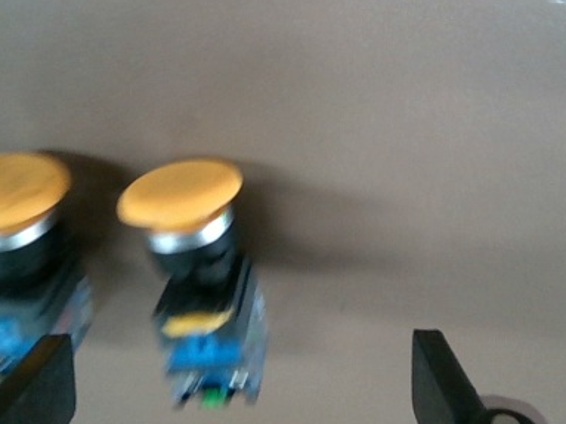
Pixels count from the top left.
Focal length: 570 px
**Question:** the move, not forward, that aims the claw at the yellow-capped button at (0, 194)?
**Answer:** 7.8 centimetres to the left / 4.0 centimetres up.

**Question:** In this picture, how far from the camera is the yellow-capped button at (0, 194)?
**Answer:** 17.9 centimetres.

